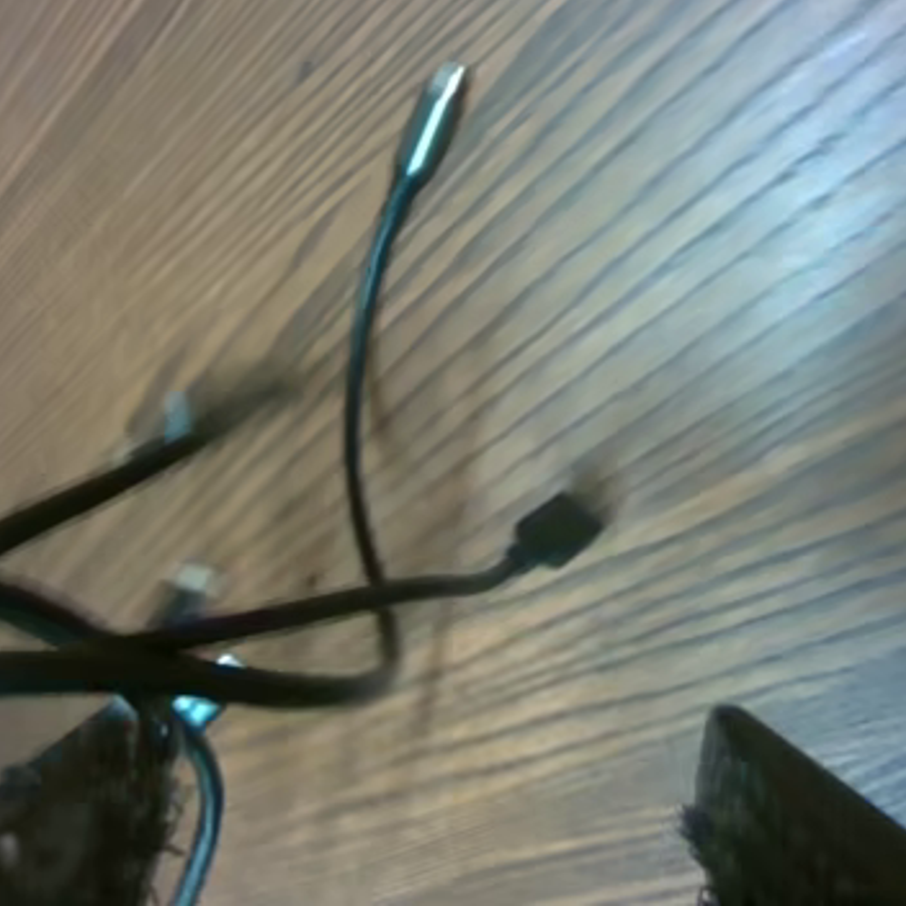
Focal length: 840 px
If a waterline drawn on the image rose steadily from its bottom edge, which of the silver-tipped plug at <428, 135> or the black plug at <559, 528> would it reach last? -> the silver-tipped plug
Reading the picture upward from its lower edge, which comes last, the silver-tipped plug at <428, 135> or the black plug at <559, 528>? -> the silver-tipped plug
